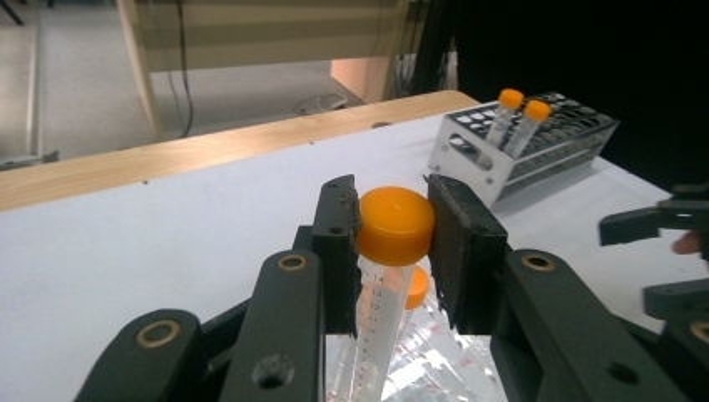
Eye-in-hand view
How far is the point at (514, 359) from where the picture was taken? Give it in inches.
2.8 in
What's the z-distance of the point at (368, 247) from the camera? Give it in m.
0.101 m
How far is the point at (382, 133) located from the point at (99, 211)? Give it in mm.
353 mm
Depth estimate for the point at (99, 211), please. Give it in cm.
33.8 cm
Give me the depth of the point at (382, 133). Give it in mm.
526 mm
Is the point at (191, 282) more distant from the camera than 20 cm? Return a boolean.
true
